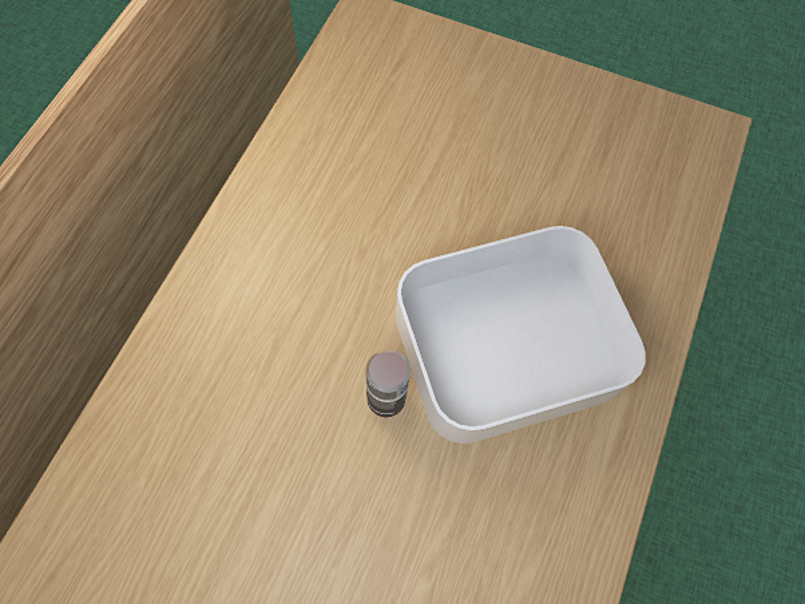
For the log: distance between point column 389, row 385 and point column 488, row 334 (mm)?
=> 224 mm.
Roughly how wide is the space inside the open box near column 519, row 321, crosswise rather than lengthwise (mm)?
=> 230 mm.
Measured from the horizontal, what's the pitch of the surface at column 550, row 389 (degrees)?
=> 0 deg.
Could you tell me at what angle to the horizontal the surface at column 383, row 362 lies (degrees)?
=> 1 deg.
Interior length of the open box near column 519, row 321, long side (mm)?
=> 274 mm.
